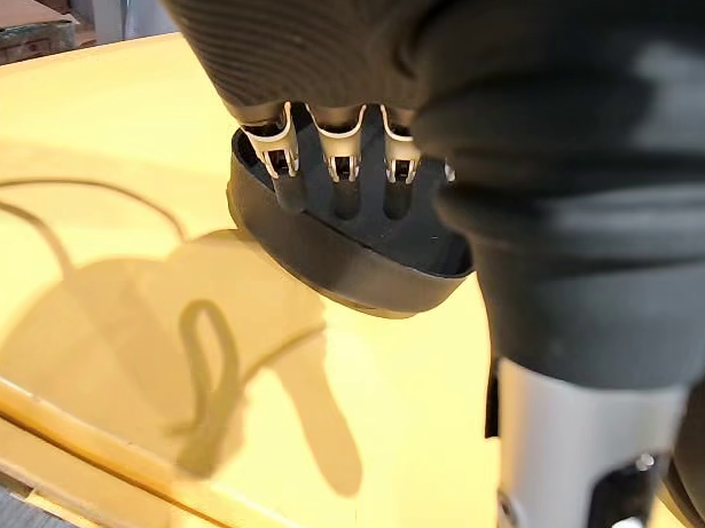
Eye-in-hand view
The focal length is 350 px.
### does the spot at (611, 486) sit further than 9.5 cm away from the lens
No.

### In this picture, how far from the camera is the spot at (662, 336)? (Unit: cm) Roughly is fine.
5

### Tell me which of the spot at (273, 57) and the spot at (117, 312) is more distant from the lens.
spot at (117, 312)

